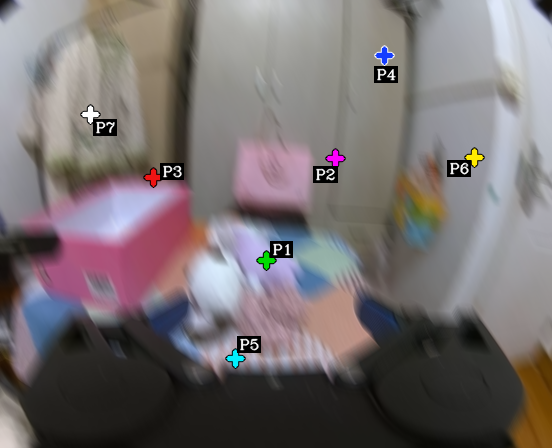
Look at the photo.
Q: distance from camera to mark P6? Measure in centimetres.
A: I'd say 62.7 cm.
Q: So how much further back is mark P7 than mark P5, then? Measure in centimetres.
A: 49.1 cm.
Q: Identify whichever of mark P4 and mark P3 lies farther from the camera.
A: Mark P3 is deeper.
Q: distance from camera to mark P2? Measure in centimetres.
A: Approximately 116.5 cm.
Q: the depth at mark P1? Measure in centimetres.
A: The camera is 37.8 cm from mark P1.
